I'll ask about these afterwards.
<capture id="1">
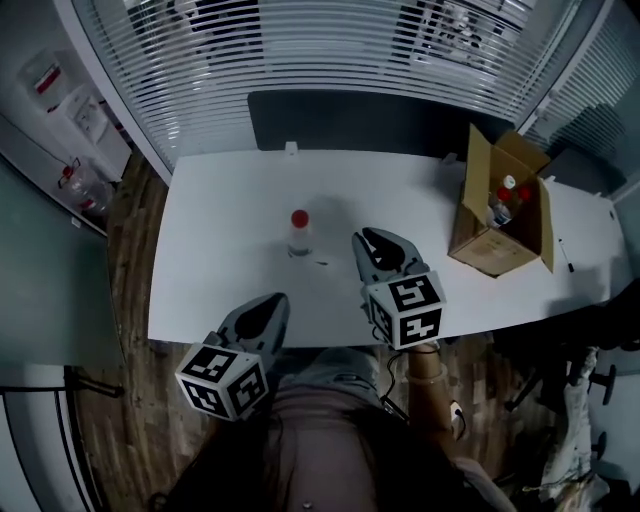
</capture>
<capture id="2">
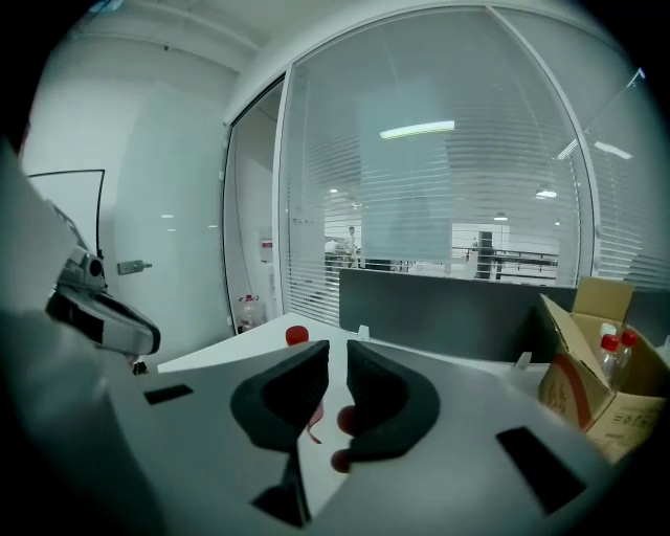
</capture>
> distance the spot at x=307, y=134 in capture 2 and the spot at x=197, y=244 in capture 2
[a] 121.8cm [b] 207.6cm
[a]
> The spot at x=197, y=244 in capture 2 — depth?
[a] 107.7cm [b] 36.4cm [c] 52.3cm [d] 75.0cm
[a]
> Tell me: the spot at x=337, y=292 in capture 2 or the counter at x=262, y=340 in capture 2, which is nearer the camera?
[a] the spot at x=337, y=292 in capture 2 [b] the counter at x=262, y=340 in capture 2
[b]
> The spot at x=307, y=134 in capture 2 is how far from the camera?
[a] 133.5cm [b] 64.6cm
[b]
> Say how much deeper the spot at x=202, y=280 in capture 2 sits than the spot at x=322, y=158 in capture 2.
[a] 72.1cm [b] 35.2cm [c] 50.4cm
[c]
